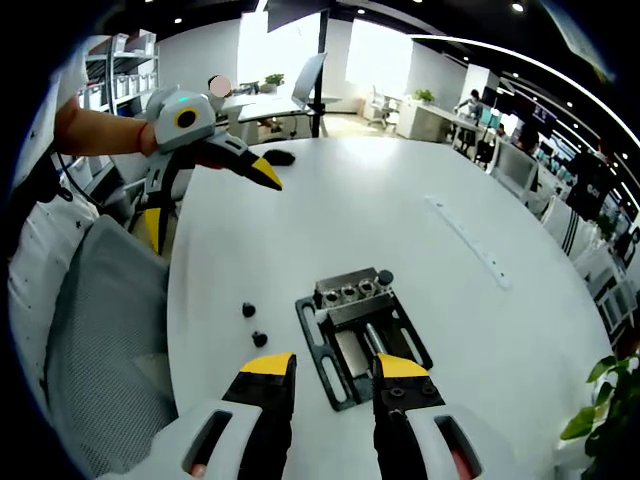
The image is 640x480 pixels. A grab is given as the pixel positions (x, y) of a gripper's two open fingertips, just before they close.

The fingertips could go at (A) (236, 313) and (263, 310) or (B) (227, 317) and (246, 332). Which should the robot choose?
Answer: A

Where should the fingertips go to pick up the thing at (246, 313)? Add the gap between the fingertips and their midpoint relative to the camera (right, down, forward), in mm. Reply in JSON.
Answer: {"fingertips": [[236, 317], [261, 304]], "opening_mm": 39, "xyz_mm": [-105, 72, 257]}

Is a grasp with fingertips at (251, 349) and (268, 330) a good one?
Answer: Yes

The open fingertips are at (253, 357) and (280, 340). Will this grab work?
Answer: No

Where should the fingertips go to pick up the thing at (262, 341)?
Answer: [[247, 346], [273, 330]]

